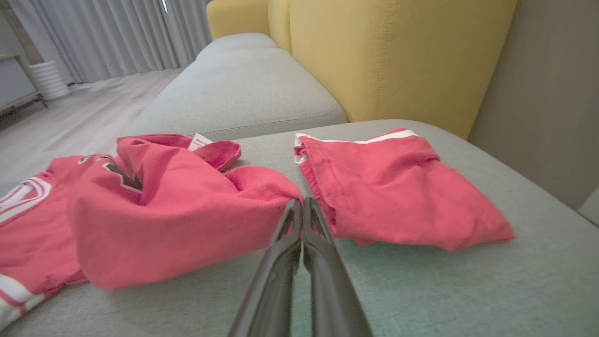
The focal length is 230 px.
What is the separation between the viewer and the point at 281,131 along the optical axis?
549 millimetres

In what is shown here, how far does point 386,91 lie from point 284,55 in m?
0.78

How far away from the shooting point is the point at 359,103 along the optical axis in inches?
21.88

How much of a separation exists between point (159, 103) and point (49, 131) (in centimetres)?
172.3

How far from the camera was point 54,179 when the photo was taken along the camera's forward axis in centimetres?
31.0

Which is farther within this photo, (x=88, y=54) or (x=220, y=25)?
(x=88, y=54)

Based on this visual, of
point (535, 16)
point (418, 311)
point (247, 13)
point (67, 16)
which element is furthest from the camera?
point (67, 16)

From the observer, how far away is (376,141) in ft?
0.87

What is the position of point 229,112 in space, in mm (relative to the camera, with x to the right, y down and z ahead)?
(-168, -179, 547)

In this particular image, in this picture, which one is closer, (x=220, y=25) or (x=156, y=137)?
(x=156, y=137)

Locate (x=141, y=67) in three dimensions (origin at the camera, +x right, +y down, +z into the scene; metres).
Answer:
(-2.083, -1.586, 2.967)

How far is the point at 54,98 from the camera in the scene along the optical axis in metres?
2.31

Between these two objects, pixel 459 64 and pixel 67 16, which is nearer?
pixel 459 64

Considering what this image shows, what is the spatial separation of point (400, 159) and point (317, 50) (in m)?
0.74

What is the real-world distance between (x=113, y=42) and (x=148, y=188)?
3836 millimetres

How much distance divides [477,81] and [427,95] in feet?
0.40

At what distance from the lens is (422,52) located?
0.45m

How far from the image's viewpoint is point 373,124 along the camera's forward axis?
0.42 meters

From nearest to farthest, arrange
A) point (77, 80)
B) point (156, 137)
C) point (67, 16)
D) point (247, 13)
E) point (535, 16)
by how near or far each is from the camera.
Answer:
point (156, 137) < point (535, 16) < point (247, 13) < point (67, 16) < point (77, 80)

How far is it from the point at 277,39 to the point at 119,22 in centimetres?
238.1

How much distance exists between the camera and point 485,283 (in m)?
0.16

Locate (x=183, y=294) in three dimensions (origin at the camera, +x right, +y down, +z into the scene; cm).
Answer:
(-8.4, 7.7, 16.5)

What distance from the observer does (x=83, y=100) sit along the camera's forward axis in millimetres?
2183
